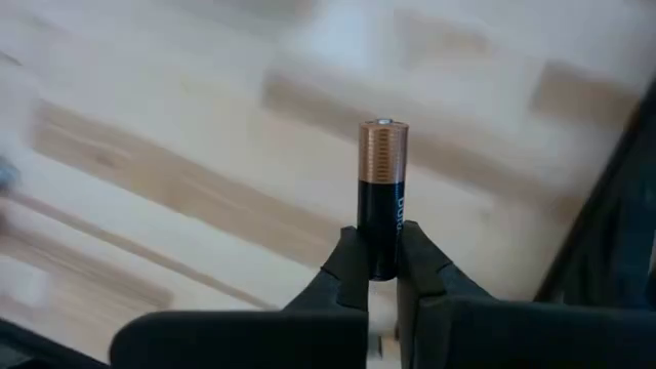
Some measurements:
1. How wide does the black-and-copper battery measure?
13 millimetres
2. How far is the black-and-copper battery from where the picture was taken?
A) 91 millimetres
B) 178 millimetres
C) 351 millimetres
A
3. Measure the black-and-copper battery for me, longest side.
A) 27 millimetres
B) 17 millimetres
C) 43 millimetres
C
